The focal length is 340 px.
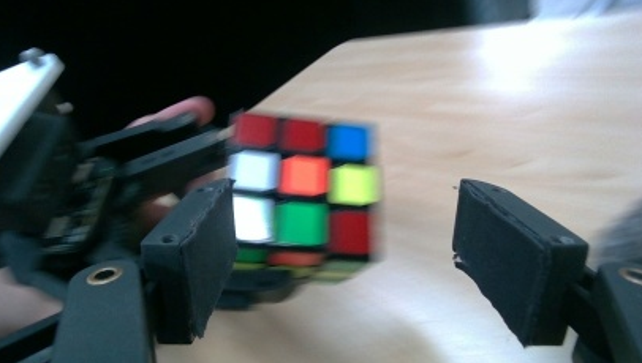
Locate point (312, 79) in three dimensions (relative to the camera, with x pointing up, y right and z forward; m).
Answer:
(0.168, -0.014, 0.565)

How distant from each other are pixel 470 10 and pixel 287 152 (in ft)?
4.70

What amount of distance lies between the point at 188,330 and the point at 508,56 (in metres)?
0.41

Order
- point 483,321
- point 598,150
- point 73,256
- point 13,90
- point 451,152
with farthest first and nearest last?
point 451,152
point 598,150
point 483,321
point 73,256
point 13,90

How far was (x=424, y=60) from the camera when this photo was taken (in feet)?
1.47

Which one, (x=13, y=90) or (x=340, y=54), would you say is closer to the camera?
(x=13, y=90)

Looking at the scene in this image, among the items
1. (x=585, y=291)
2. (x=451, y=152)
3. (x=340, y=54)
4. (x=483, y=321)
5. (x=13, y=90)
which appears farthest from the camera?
(x=340, y=54)

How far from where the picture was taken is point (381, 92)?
42.6cm

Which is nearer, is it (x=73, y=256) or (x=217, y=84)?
(x=73, y=256)

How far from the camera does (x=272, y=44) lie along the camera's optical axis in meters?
1.21

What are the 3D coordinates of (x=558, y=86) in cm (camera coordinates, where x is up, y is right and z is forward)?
(8.4, 20.8, 30.0)

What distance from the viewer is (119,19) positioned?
0.88 metres

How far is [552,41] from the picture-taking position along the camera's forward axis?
359 mm

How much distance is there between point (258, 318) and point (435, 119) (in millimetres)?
242

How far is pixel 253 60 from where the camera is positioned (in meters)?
1.17

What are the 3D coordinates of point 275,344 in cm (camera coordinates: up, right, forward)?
(-10.4, -2.9, 21.8)

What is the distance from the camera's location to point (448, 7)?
4.146 feet

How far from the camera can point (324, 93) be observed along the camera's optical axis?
49.8 cm

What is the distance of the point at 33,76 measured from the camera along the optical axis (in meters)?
0.12

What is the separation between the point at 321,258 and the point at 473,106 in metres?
0.27

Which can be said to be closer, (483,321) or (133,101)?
(483,321)

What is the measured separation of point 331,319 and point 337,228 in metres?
0.11

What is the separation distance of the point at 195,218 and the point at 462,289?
0.17 meters
